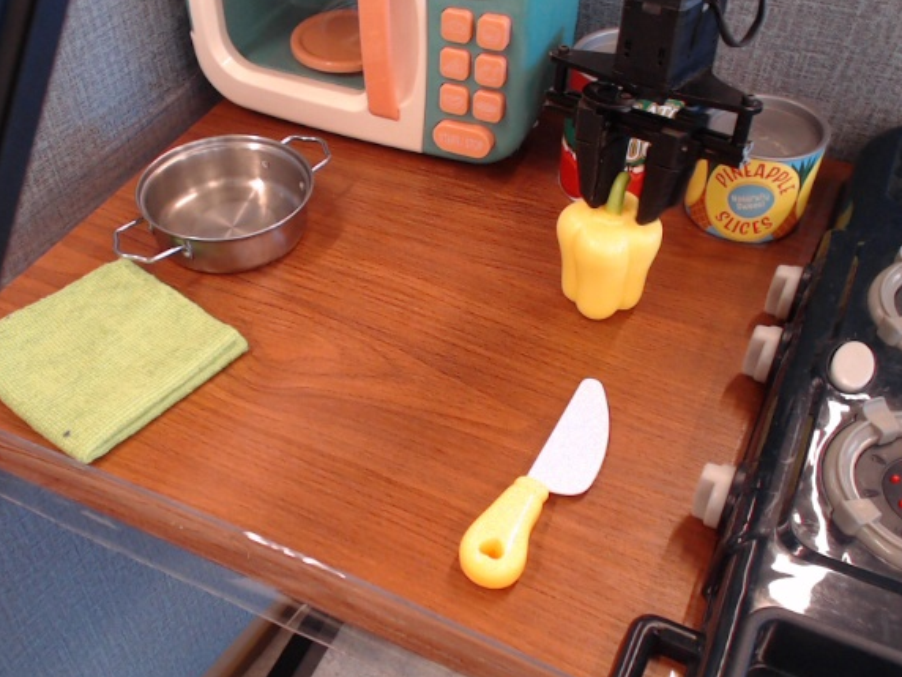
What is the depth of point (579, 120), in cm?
44.9
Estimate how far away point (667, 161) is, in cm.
42.9
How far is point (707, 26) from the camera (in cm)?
42.1
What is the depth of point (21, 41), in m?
0.153
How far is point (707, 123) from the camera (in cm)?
43.0
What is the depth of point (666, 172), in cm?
43.2
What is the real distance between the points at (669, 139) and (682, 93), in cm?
2.0
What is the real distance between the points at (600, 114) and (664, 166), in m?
0.039
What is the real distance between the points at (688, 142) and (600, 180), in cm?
5.5
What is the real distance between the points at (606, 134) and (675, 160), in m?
0.041
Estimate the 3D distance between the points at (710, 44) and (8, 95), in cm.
35.6
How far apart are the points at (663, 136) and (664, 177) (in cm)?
1.9
